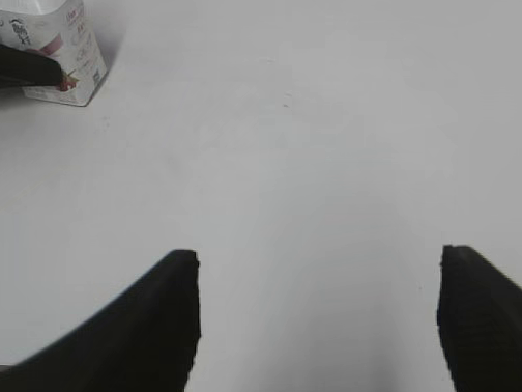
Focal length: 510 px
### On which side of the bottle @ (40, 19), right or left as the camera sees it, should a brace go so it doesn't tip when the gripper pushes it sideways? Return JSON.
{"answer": "left"}

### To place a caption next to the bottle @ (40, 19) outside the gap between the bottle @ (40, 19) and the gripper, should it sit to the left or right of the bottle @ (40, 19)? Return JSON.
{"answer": "left"}

